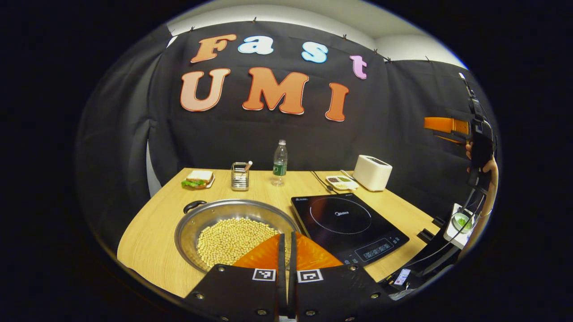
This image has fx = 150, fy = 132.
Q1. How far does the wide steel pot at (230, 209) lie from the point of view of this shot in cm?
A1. Looks like 35.2 cm.

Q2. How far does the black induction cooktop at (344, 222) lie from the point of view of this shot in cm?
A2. Looks like 36.1 cm.

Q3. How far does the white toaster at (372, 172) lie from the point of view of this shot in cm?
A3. Looks like 63.7 cm.

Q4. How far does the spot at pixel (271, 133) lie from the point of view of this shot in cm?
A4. Looks like 84.0 cm.

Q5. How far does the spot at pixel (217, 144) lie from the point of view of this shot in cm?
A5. Looks like 81.6 cm.

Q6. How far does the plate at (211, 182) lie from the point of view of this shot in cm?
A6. Looks like 57.0 cm.

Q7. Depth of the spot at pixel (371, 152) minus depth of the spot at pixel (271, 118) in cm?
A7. 18.0 cm, approximately.

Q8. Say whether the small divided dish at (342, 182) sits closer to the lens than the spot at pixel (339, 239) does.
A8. No

